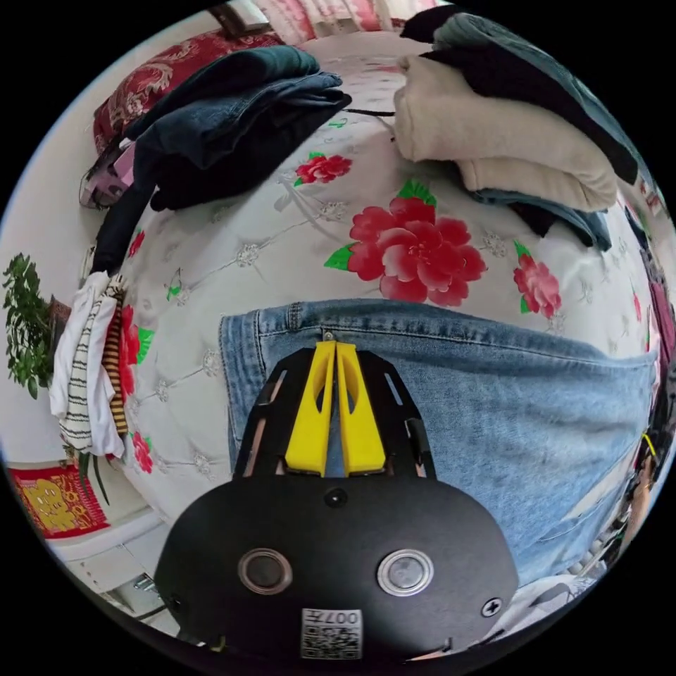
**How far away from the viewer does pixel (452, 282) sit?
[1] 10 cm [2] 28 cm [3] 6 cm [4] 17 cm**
[4] 17 cm

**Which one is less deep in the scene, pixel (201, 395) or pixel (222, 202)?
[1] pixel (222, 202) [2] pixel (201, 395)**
[2] pixel (201, 395)

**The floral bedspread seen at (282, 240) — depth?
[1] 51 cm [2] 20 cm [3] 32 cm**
[2] 20 cm

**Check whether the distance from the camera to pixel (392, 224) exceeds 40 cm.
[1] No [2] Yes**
[1] No

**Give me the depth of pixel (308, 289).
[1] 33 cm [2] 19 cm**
[2] 19 cm

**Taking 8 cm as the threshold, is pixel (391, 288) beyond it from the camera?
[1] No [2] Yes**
[2] Yes

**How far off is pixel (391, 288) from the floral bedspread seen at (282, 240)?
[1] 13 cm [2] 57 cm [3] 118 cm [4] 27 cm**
[1] 13 cm

